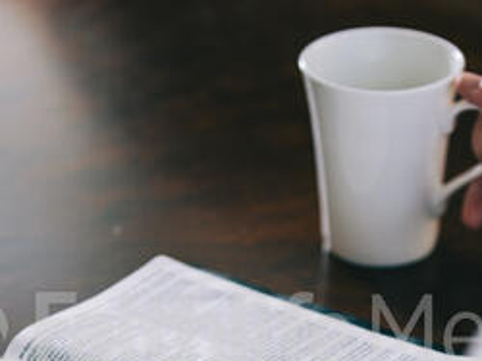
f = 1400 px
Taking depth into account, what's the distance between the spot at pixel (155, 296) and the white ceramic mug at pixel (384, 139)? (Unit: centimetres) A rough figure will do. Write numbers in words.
fourteen centimetres
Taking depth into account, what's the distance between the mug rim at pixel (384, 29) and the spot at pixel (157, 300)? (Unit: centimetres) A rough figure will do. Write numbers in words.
eighteen centimetres
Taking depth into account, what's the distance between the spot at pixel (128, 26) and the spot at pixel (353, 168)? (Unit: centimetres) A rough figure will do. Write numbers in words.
thirty-two centimetres
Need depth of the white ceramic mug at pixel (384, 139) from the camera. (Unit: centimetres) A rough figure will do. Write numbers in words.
sixty-seven centimetres
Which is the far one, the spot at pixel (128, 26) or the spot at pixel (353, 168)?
the spot at pixel (128, 26)
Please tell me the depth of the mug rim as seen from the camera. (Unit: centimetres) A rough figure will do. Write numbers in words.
seventy-two centimetres
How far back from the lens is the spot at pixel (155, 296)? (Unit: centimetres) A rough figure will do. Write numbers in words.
sixty-nine centimetres
